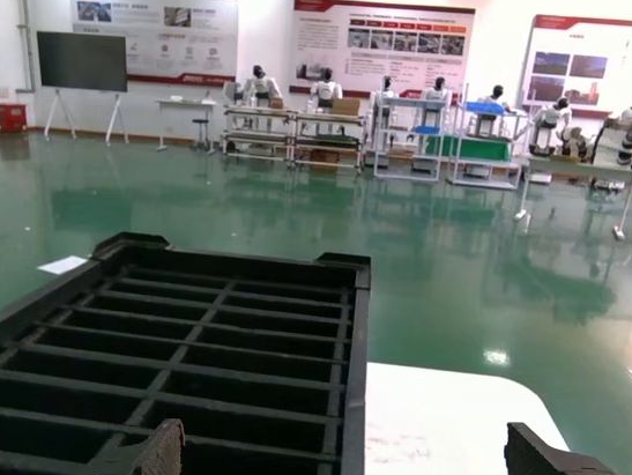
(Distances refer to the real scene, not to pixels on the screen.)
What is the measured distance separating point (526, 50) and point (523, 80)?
1.268 ft

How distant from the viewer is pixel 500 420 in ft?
1.780

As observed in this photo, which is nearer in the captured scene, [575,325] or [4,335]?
[4,335]

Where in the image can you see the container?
[187,363]

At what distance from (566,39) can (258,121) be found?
4.130 metres

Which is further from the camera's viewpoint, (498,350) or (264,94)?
(264,94)

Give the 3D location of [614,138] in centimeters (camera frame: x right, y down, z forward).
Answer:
(296.3, -98.7, 445.4)

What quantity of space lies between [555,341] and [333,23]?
5.192 metres

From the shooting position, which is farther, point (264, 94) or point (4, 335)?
point (264, 94)

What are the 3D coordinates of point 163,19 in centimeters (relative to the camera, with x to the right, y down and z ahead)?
(-212.6, -304.4, 627.7)

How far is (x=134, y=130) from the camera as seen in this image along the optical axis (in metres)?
6.757

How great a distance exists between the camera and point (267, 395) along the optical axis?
0.367 metres

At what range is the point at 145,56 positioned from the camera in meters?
6.462

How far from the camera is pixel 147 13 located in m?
6.258

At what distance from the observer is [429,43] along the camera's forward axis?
6031 millimetres

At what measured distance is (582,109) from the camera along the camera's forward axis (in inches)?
231.21

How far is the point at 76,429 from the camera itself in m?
0.308

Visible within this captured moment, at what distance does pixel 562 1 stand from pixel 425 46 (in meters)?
1.751
